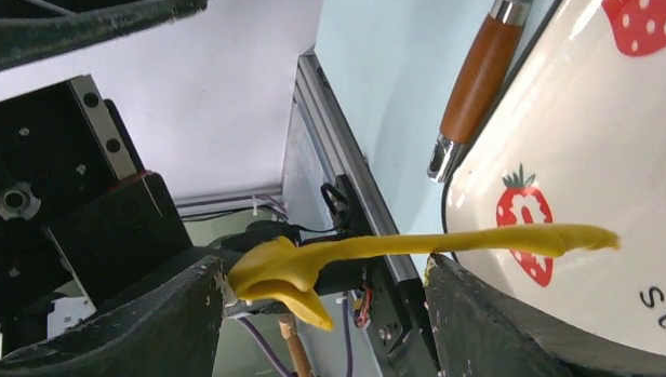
What's the camera's distance to point (x=447, y=162) in centimetres? Return JSON.
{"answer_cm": 31.3}
camera to point (x=28, y=224) distance pls
Measure in centimetres. Return JSON.
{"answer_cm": 18.0}
Which of point (x=266, y=240) and point (x=588, y=206) is at the greater distance from the camera? Return JSON.
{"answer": "point (x=266, y=240)"}
Tell me by how much point (x=245, y=26) is farther from the camera than point (x=533, y=54). Measure in centimetres. Return JSON.
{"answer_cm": 36.3}
